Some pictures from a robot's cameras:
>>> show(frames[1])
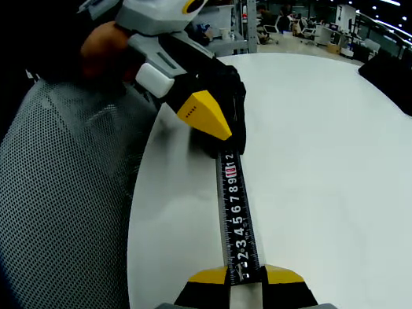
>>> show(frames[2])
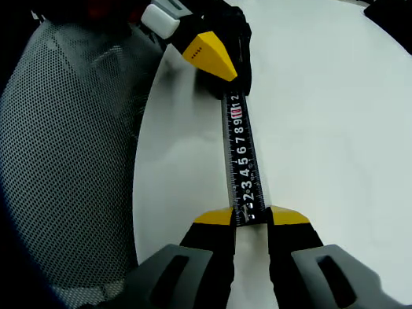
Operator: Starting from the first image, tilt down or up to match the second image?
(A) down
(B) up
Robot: A
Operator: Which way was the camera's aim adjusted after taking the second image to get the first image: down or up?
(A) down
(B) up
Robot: B
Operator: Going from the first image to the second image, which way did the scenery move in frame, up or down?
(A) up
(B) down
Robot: A
